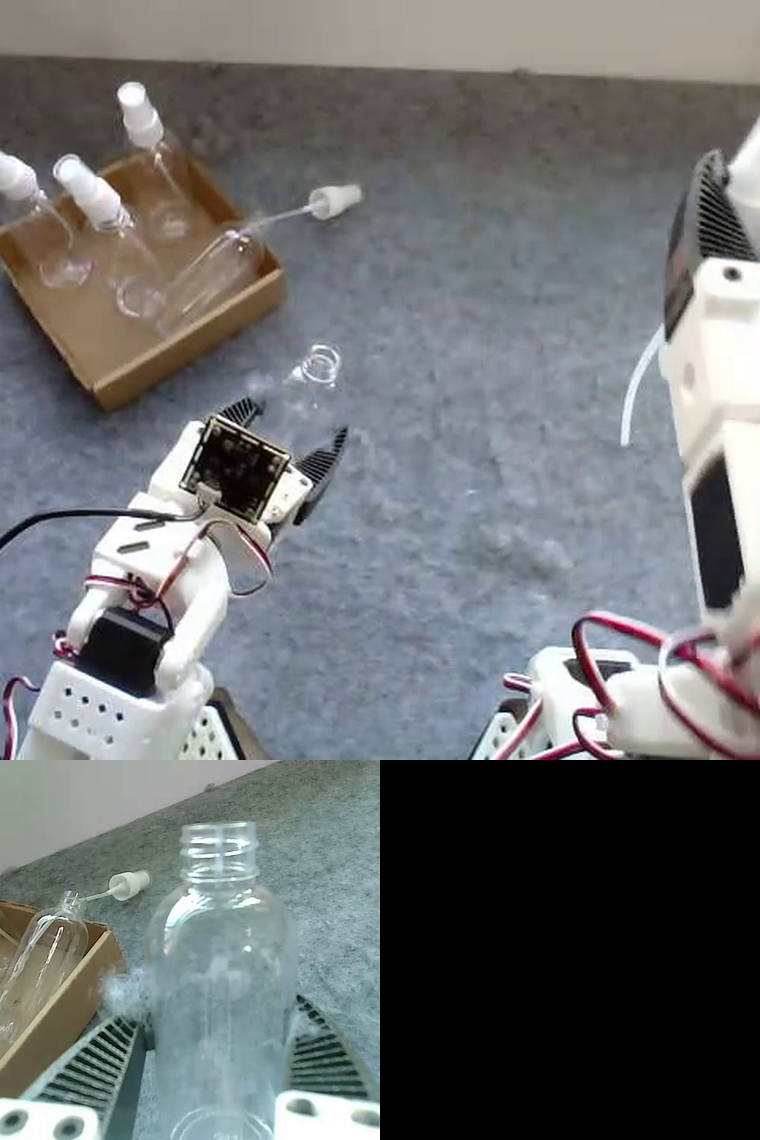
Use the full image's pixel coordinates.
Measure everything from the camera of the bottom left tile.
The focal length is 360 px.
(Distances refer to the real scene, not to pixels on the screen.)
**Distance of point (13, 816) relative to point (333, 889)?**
~335 millimeters

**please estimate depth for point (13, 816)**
~384 millimeters

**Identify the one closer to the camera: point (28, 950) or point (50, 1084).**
point (50, 1084)

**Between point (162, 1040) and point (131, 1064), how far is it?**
~16 millimeters

